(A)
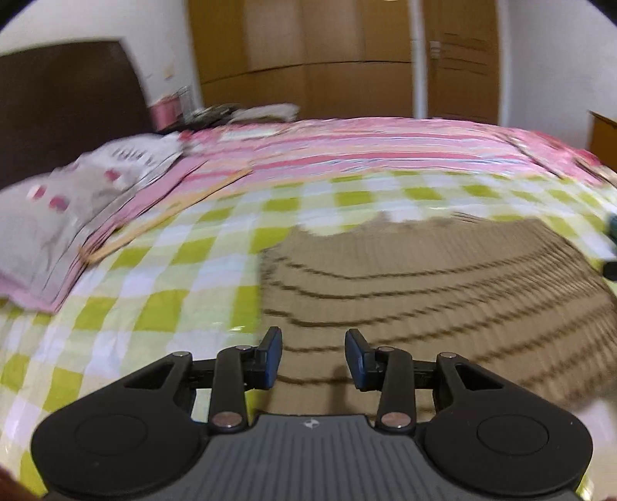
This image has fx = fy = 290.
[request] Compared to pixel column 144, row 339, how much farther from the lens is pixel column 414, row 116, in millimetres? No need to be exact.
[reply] about 1773 mm
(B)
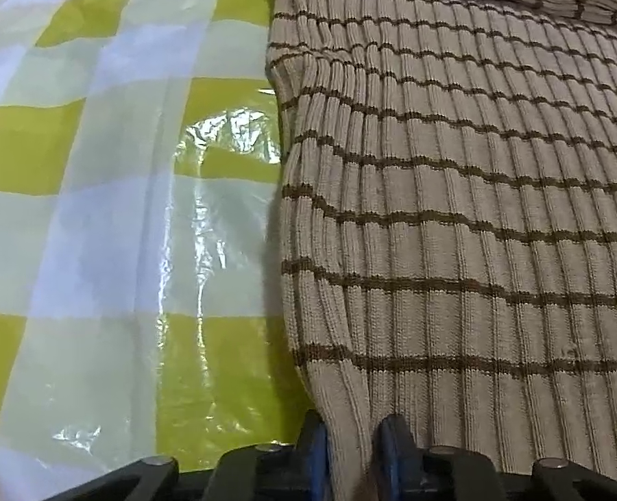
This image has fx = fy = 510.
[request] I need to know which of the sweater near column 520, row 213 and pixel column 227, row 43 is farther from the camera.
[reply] pixel column 227, row 43
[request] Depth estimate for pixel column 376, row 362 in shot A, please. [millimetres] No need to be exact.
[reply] about 105 mm
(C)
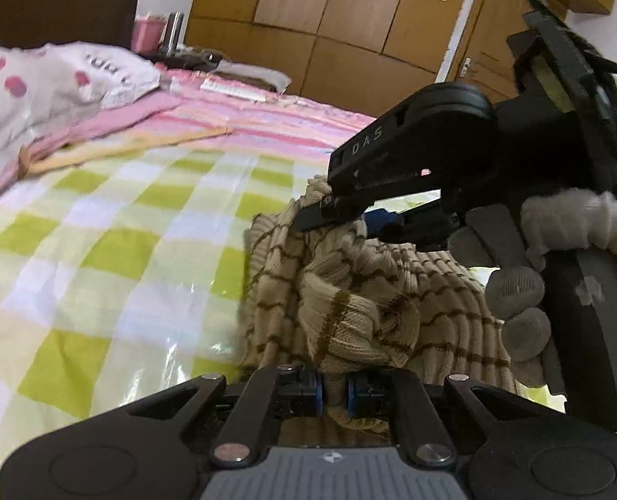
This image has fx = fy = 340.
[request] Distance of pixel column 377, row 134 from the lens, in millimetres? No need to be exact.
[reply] about 140 mm
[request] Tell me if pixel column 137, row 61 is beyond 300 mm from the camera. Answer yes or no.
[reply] yes
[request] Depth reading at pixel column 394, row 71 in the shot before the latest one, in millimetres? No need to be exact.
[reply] about 236 mm
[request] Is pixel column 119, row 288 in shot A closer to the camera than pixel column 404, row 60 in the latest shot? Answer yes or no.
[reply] yes
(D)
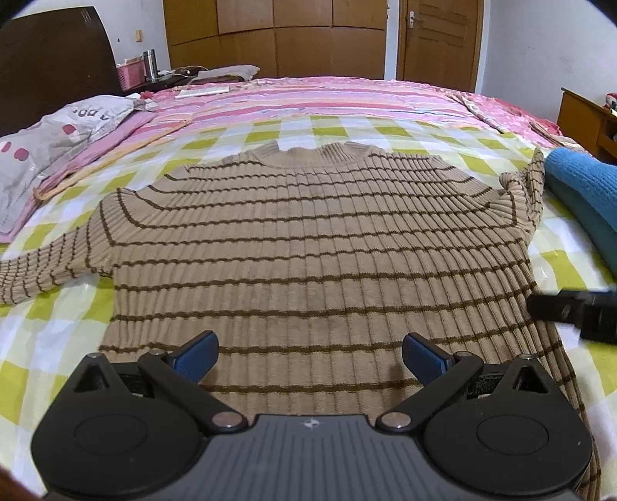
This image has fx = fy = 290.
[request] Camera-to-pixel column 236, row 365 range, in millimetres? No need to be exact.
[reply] about 167 mm
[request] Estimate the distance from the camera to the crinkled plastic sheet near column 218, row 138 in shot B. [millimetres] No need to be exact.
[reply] about 211 mm
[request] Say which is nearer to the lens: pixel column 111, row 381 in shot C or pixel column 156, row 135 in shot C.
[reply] pixel column 111, row 381 in shot C
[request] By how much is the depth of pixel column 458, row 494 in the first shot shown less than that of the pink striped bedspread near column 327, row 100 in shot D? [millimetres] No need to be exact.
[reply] 637 mm
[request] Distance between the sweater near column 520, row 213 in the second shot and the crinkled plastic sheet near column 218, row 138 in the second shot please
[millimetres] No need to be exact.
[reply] about 131 mm
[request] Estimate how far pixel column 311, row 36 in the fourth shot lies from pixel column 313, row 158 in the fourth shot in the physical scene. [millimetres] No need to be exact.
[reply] about 2038 mm
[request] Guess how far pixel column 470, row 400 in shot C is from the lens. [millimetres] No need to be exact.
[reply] about 73 mm
